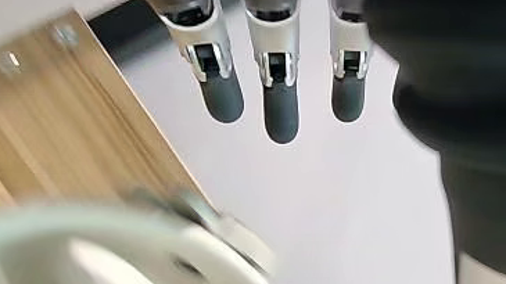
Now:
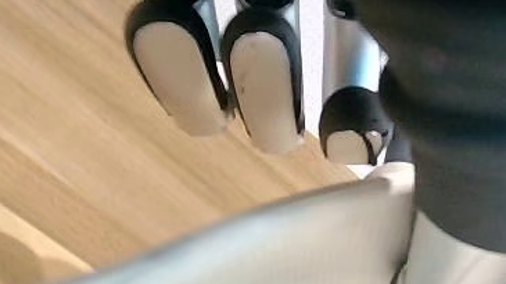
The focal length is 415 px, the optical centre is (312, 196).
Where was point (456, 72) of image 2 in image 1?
on the gripper
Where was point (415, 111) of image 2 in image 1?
on the gripper
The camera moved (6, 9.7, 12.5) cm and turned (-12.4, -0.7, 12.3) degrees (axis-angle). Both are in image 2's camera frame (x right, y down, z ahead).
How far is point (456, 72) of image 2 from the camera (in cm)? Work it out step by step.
Match in image 1: it moves with the camera, so can't triangulate
Depth: about 5.3 cm
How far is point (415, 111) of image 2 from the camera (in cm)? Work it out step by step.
Match in image 1: it moves with the camera, so can't triangulate
Depth: about 6.1 cm
